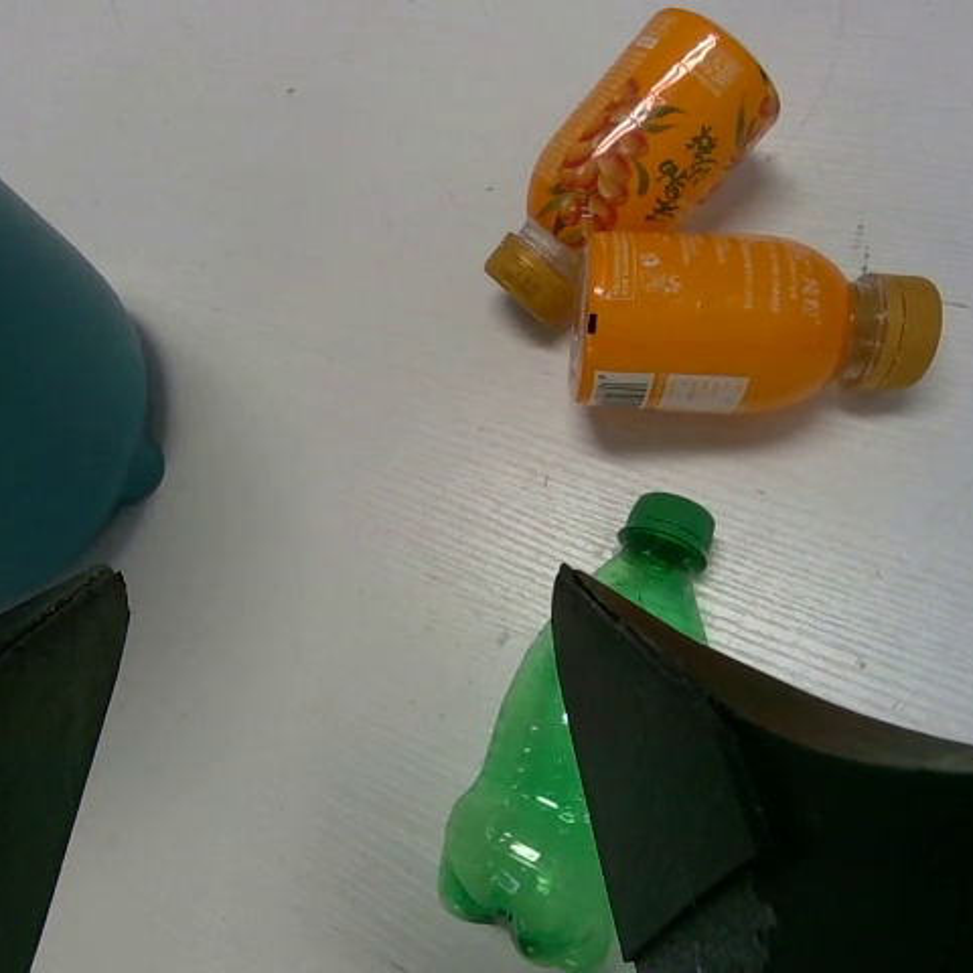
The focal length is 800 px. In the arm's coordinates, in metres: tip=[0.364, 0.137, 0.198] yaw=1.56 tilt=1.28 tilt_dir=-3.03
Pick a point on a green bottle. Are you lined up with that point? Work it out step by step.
Green bottle: at (521, 866)
Where the gripper would land if lowered straight down: (509, 688)
Gap right in the image ≈ 0.005 m
Gap up in the image ≈ -0.056 m
Image right, in the arm's axes = (cos(yaw), sin(yaw)) = (cos(1.56), sin(1.56)) = (0.011, 1.000)
Image up, in the arm's axes = (-sin(yaw), cos(yaw)) = (-1.000, 0.011)
Move = gap right × image right + gap up × image up = 0.005 × (0.011, 1.000) + (-0.056) × (-1.000, 0.011) = (0.056, 0.004) m
Goal = tip + move = (0.364, 0.137) + (0.056, 0.004) = (0.420, 0.141) m
Distance to move = √(0.056² + 0.004²) = 0.056 m
Lined up (within 0.02 m)? 0.056 ≥ 0.02, so no
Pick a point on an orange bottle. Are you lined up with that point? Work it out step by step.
Orange bottle: at (680, 110)
Where the gripper would land if lowered straight down: (509, 688)
Gap right in the image ≈ 0.083 m
Gap up in the image ≈ 0.199 m
Image right, in the arm's axes = (cos(yaw), sin(yaw)) = (cos(1.56), sin(1.56)) = (0.011, 1.000)
Image up, in the arm's axes = (-sin(yaw), cos(yaw)) = (-1.000, 0.011)
Move = gap right × image right + gap up × image up = 0.083 × (0.011, 1.000) + 0.199 × (-1.000, 0.011) = (-0.198, 0.085) m
Goal = tip + move = (0.364, 0.137) + (-0.198, 0.085) = (0.166, 0.222) m
Distance to move = √((-0.198)² + 0.085²) = 0.215 m
Lined up (within 0.02 m)? 0.215 ≥ 0.02, so no
